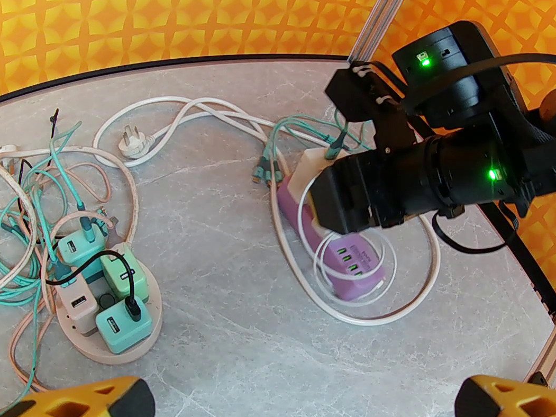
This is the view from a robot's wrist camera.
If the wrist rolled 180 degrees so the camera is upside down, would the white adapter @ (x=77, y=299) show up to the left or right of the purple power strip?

right

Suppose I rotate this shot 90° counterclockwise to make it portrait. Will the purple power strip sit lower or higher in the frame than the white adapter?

higher

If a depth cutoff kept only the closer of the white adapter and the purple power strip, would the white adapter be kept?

yes

